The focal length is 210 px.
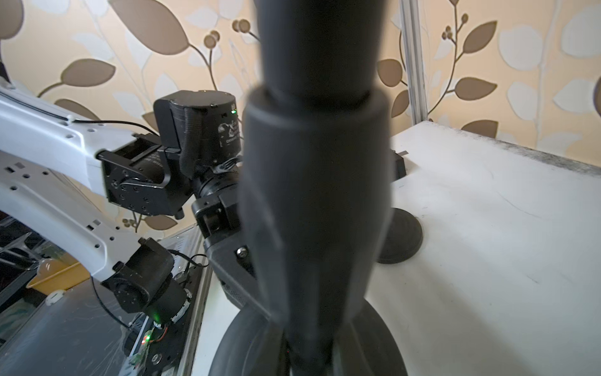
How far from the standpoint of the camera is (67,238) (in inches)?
12.12

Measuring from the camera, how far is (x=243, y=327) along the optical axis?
140 mm

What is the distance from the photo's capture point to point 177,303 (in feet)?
1.34

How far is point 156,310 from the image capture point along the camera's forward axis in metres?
0.38

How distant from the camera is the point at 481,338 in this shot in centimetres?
23.0

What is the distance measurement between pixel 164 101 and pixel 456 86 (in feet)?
2.13

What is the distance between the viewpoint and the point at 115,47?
50.2cm

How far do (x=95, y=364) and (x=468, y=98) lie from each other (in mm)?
964

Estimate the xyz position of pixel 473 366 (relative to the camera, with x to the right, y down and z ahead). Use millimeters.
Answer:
(176, 170, 216)

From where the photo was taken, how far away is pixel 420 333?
255 millimetres

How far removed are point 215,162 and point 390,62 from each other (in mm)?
625

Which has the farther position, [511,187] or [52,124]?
[511,187]

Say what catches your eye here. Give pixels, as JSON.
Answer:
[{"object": "pole", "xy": [317, 196]}]

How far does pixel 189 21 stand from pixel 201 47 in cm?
5.2

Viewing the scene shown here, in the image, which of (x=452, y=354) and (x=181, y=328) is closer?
(x=452, y=354)

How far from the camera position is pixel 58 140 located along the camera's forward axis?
0.758 feet

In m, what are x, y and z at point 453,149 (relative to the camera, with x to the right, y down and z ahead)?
(0.363, -0.085, 0.497)

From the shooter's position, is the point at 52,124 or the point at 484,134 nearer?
the point at 52,124
